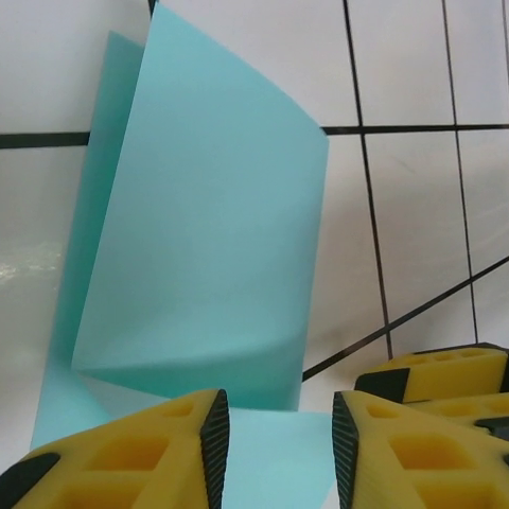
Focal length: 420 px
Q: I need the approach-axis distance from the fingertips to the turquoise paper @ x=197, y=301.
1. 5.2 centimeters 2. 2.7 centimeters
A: 1
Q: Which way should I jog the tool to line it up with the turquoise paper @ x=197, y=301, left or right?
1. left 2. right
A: 1
